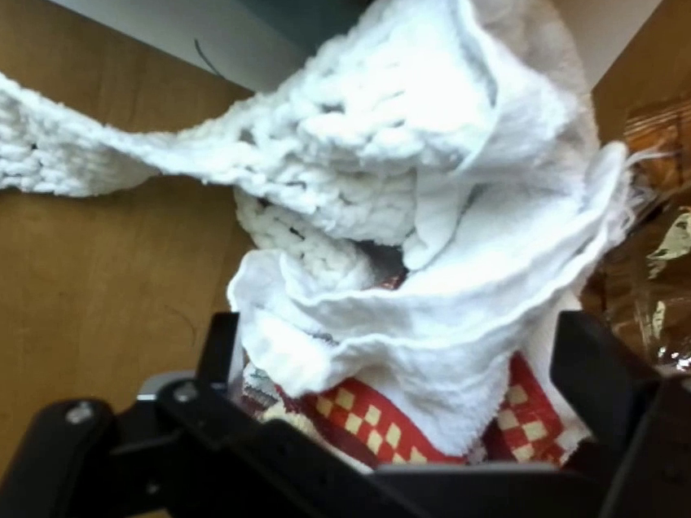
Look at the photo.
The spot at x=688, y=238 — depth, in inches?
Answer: 10.3 in
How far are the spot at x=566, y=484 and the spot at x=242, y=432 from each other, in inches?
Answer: 2.0 in
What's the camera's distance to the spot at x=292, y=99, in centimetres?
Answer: 14.7 cm
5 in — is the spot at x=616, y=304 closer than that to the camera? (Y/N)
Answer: N
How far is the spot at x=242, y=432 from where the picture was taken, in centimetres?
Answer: 9.5 cm
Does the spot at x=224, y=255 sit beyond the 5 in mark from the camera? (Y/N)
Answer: Y
